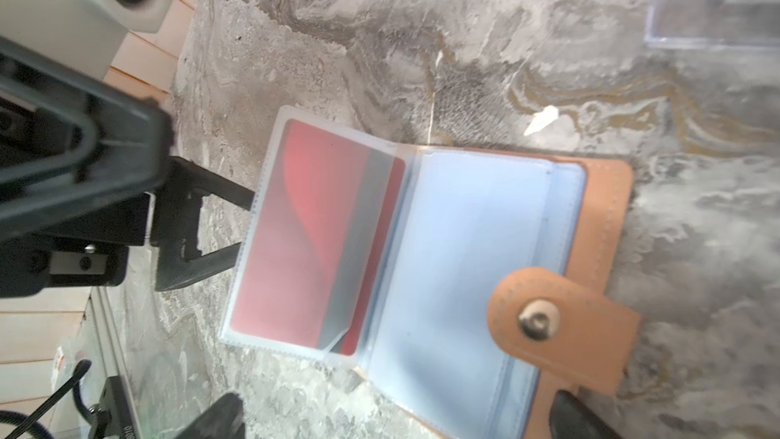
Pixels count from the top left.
Question: Could you work out how far sideways the hand needs to shift to line up with the red card at pixel (307, 241)?
[a] right 4 cm [b] left 4 cm
Answer: [b]

Question: How far does the TCP still need to travel forward to reach the level of the red card at pixel (307, 241)?
[a] 1 cm [b] 2 cm [c] 5 cm
Answer: [c]

Question: How should the TCP move vertically in its camera image, up or down, to point straight at the red card at pixel (307, 241)?
[a] up [b] down
Answer: [a]

